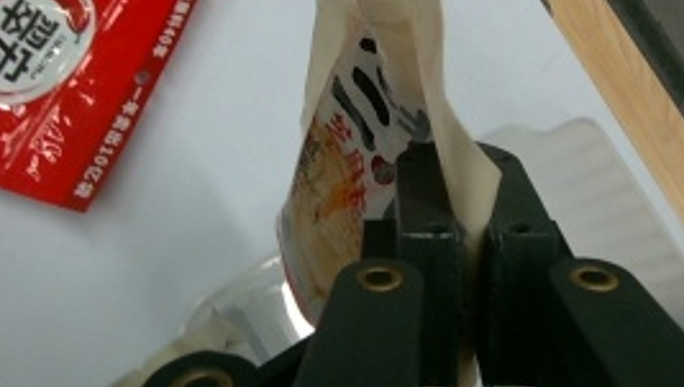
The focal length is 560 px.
Q1. Taking point (144, 275) as the reference, how far behind it is point (616, 114) in depth in inches? Just the number.
A1. 5.2

Q2. When you look at this picture and think about how far things are from the camera, which would you say is nearer, point (295, 73) or point (557, 288)?
A2. point (557, 288)

Q3. What is the distance between the camera and point (265, 185) in inches? Just the number.
A3. 12.7

